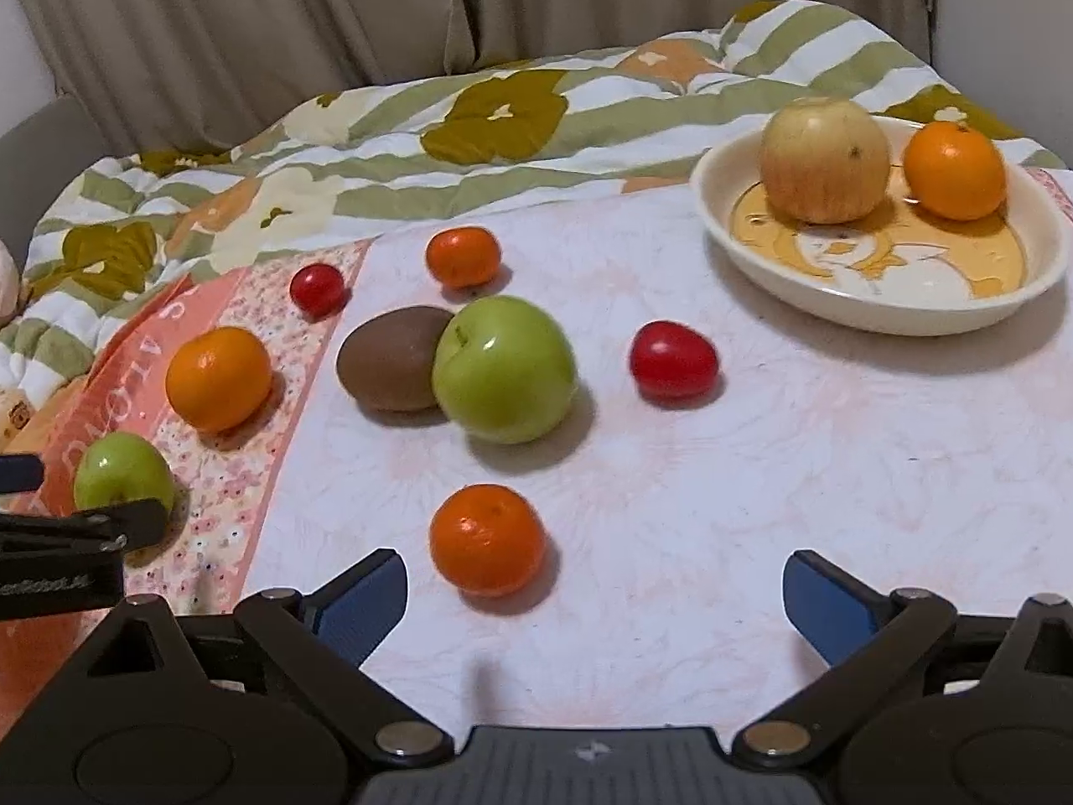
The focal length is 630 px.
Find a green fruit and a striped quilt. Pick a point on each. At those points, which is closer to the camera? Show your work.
Green fruit: pixel (504, 371), depth ≈ 21.4 cm
Striped quilt: pixel (360, 163), depth ≈ 91.5 cm
Compare the depths: 21.4 < 91.5
Closer: green fruit
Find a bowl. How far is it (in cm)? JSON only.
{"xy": [899, 272], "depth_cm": 26.9}
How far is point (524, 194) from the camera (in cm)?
74.2
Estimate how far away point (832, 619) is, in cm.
10.9
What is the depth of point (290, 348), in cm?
32.3
